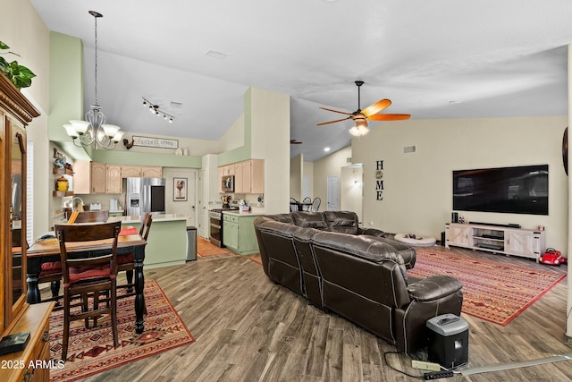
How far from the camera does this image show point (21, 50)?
289 centimetres

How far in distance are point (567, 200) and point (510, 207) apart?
2.90 ft

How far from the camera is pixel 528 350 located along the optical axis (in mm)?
2490

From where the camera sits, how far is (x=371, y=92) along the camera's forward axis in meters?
5.40

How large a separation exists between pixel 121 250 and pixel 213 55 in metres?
3.05

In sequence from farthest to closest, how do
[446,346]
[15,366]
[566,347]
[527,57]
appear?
[527,57] → [566,347] → [446,346] → [15,366]

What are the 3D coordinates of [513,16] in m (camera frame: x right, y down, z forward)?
(2.11, -1.62, 2.64)

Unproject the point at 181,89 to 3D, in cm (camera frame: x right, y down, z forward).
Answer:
(-223, -217, 609)

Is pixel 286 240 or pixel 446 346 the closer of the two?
pixel 446 346

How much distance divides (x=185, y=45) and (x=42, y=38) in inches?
68.1

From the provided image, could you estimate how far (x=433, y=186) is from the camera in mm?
7402

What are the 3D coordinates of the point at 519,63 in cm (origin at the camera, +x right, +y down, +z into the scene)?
(289, -158, 351)

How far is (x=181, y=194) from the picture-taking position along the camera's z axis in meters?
8.36

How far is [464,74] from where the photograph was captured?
4.08m

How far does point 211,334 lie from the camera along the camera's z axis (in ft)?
9.01

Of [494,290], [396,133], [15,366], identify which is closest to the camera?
[15,366]

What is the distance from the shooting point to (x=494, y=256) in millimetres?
5926

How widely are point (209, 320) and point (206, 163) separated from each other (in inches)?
218

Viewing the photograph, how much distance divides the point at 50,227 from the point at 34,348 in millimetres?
3814

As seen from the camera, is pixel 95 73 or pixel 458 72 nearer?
pixel 458 72

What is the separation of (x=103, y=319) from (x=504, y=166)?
7.67 m

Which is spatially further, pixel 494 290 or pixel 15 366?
pixel 494 290

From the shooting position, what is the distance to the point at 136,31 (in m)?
3.76
